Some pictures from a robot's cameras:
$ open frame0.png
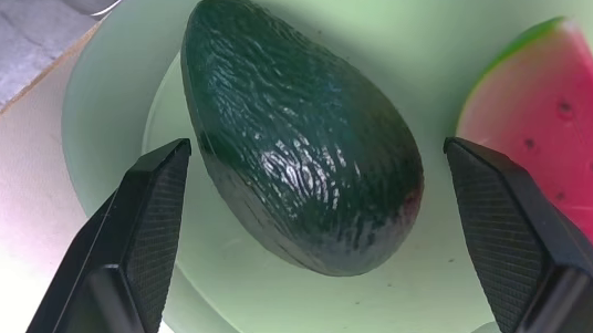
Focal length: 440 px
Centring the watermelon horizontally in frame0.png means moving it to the left.
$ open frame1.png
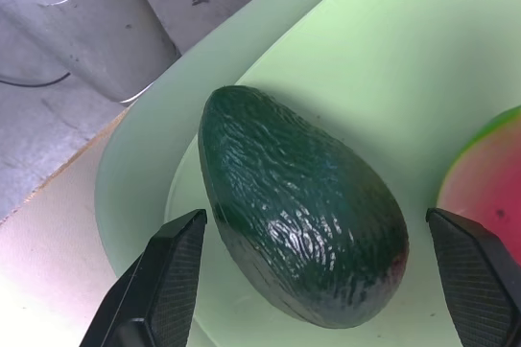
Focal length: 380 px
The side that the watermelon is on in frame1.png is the right.
